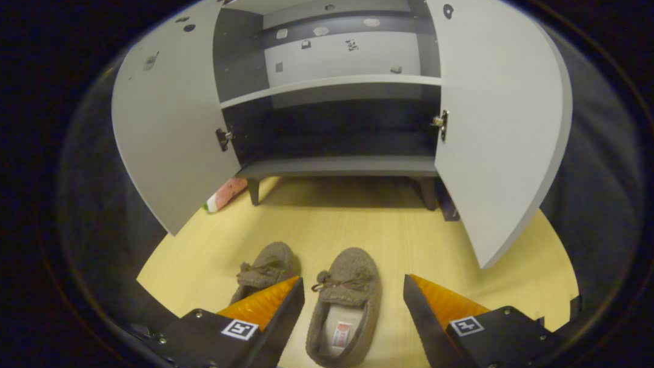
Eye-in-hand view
1. How far from the camera would you say the shoe cabinet seen at (x=332, y=94) is? Answer in mm. Number only.
586
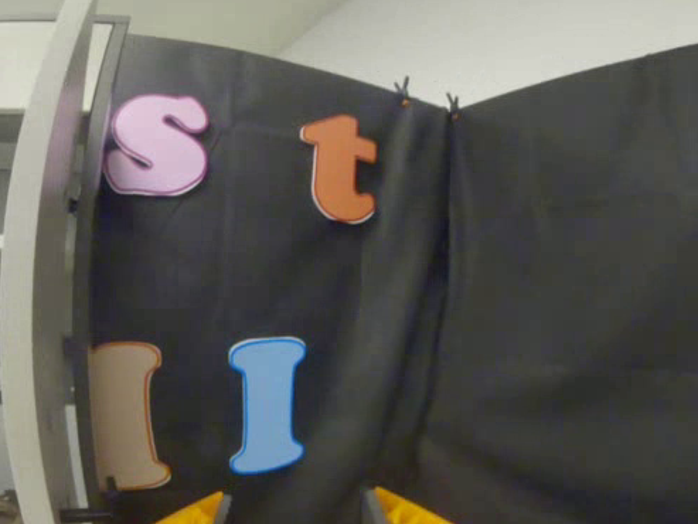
2. How far from the camera would you say the point at (x=82, y=466) is? Answer in mm. Number only.
314
